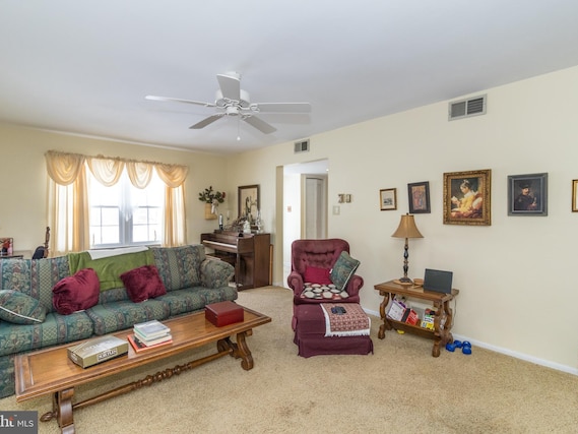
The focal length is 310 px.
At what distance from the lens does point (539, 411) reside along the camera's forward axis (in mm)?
2129

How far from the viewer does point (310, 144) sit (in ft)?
16.0

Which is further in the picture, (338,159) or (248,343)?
(338,159)

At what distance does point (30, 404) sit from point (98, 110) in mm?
3041

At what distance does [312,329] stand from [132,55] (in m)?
2.78

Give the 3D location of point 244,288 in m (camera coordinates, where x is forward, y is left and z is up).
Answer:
(5.40, 0.78, -1.25)

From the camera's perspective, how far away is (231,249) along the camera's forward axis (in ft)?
17.8

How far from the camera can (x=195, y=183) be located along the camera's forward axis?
6.17m

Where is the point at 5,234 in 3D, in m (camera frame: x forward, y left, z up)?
(4.36, 3.98, -0.24)

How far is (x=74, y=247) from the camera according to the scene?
190 inches

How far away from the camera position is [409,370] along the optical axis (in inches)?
105

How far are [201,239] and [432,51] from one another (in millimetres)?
5167

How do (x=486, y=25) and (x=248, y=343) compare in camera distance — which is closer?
(x=486, y=25)

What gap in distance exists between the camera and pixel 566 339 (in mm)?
2647

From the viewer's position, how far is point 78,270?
3.09 m

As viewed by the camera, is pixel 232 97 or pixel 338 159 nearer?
pixel 232 97

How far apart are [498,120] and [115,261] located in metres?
4.19

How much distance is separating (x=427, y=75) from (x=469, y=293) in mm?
2229

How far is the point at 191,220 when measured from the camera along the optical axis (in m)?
6.13

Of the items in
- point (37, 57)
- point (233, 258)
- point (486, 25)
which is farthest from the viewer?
point (233, 258)

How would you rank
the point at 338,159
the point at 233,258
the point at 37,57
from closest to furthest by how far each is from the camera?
the point at 37,57
the point at 338,159
the point at 233,258

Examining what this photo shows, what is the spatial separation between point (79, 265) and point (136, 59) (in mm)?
2092

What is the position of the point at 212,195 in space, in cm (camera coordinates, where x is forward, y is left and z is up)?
(630, 156, 44)
